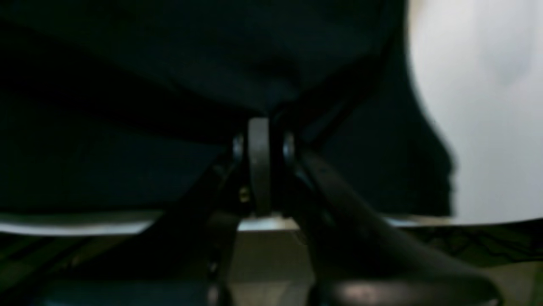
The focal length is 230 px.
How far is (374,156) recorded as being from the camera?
0.467 ft

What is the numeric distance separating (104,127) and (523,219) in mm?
281

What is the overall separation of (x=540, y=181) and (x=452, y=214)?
0.265 ft

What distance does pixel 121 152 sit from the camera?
0.126 meters

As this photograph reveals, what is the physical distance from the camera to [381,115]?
139 mm

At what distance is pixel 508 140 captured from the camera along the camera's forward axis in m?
0.156

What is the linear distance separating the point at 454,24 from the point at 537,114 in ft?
0.298

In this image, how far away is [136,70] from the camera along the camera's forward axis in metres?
0.119

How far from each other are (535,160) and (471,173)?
0.056m

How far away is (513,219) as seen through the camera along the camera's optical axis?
0.163 metres

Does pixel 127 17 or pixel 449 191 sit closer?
pixel 127 17

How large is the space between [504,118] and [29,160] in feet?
0.938

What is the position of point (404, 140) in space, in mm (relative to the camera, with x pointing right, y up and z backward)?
(80, 8, -141)

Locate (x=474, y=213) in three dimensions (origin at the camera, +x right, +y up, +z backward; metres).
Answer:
(0.136, -0.041, -0.156)

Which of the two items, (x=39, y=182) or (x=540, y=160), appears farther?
(x=540, y=160)

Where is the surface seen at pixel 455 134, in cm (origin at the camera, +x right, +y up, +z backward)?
(11.8, 1.2, -14.9)

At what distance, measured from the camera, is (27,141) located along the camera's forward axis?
0.386 ft

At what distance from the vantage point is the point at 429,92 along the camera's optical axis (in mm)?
143

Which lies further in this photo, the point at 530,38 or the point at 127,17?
the point at 530,38

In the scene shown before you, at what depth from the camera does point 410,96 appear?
0.454ft

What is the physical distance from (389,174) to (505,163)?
8.9 centimetres
